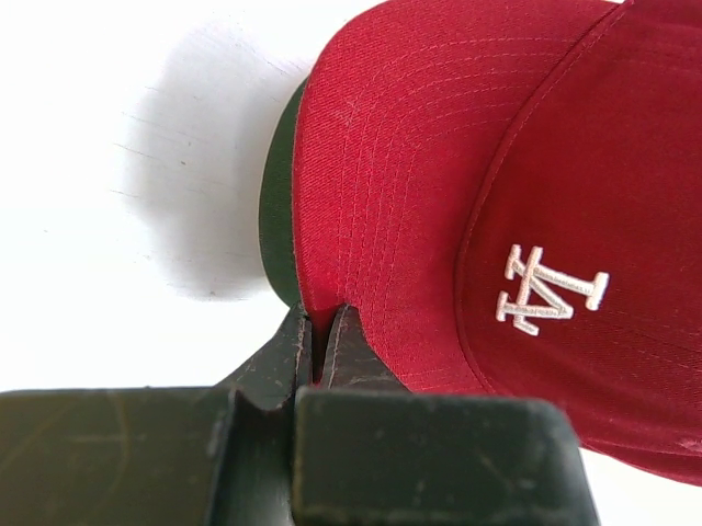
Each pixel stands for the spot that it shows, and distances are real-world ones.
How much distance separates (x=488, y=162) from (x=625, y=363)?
9.5cm

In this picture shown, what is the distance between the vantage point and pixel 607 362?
0.526 ft

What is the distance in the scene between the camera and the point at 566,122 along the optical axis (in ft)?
0.557

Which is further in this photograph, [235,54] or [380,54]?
[235,54]

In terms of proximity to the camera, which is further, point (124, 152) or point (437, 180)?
point (437, 180)

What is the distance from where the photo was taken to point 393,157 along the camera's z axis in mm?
160

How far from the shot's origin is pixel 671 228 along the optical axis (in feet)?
0.490

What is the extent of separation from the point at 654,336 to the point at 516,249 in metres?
0.057

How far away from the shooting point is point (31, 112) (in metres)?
0.123

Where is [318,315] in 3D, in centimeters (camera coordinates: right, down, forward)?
(-0.8, 1.5, 13.6)

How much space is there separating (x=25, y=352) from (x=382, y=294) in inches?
4.93

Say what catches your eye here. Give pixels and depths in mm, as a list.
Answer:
- red brim (373, 164): 153 mm

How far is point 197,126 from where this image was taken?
166 mm

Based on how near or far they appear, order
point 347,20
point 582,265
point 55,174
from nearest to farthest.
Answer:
point 55,174 → point 582,265 → point 347,20

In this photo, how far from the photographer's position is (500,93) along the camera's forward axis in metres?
0.175

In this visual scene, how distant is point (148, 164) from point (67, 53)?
41 millimetres

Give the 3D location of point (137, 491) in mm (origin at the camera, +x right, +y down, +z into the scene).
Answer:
(-14, 16, 30)

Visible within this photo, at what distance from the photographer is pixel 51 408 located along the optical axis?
34 mm
